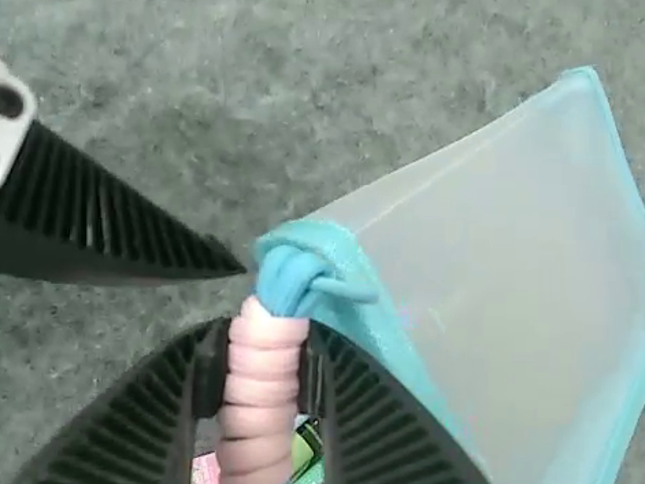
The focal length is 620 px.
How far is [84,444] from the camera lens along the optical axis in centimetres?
8.9

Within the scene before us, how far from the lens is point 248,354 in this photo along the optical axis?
0.12 meters

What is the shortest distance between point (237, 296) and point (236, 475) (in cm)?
13.6

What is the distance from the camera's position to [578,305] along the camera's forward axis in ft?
0.91

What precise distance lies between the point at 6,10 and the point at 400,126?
0.17m

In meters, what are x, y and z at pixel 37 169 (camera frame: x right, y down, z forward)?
(-0.046, -0.012, 0.098)

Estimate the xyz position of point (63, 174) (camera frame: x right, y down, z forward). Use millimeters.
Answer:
(-43, -11, 102)

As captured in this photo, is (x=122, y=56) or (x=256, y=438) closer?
(x=256, y=438)

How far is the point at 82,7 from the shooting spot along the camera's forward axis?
257 millimetres

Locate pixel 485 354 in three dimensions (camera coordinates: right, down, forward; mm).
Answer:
(65, 45, 248)

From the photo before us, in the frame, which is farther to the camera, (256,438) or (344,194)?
(344,194)

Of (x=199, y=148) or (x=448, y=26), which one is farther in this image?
(x=448, y=26)

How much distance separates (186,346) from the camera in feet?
0.38

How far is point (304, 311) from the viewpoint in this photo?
0.12 m

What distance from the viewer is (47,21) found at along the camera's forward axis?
0.826ft

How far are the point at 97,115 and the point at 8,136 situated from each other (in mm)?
171

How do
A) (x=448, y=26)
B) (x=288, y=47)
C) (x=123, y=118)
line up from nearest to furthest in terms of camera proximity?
(x=123, y=118) → (x=288, y=47) → (x=448, y=26)

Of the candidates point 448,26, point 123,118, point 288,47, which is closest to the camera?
point 123,118

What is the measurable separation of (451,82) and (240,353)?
22.3cm

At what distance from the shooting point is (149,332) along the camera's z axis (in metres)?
0.24

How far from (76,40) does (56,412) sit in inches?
5.84

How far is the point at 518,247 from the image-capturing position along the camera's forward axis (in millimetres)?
268

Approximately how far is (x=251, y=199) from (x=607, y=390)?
0.18 meters
